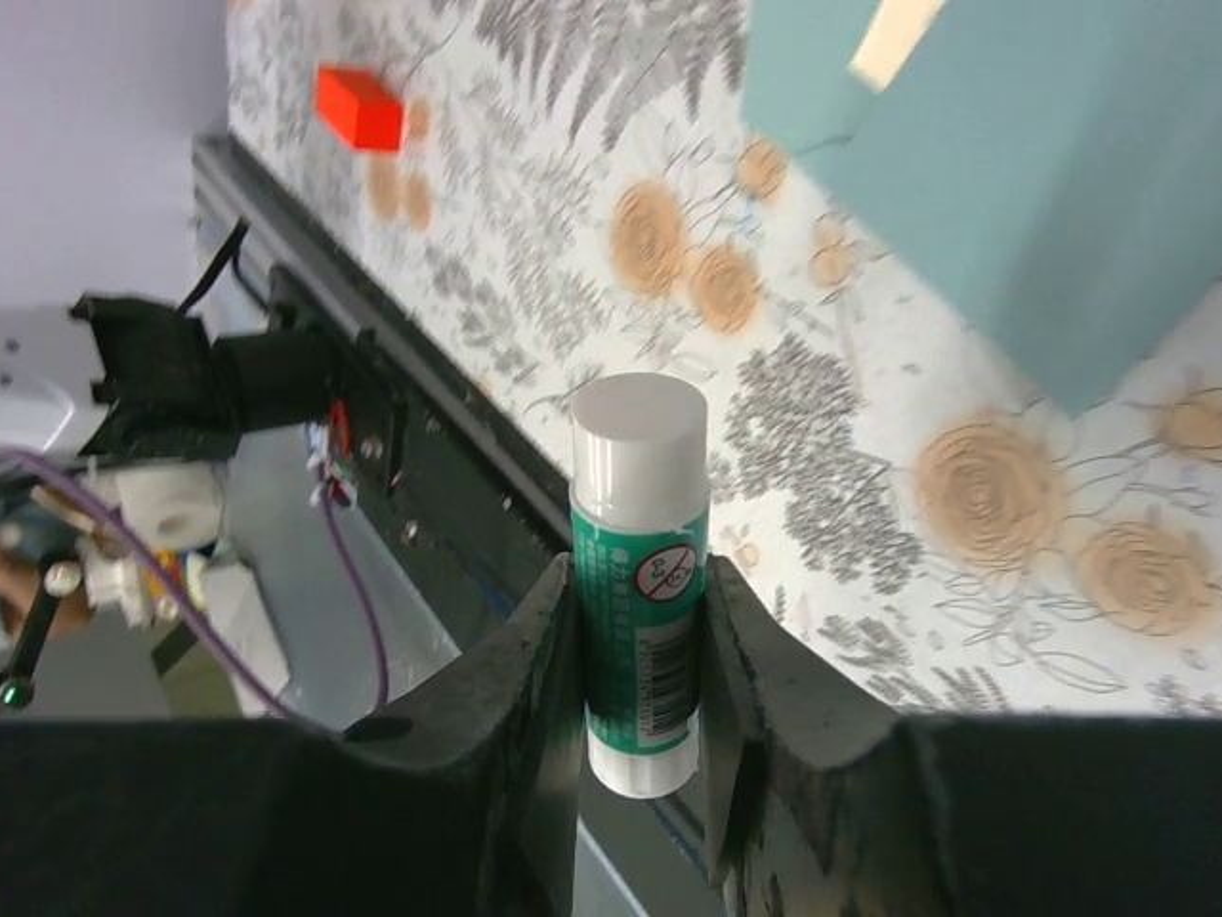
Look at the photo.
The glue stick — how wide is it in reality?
0.018 m
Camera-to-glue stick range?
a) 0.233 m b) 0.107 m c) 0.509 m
b
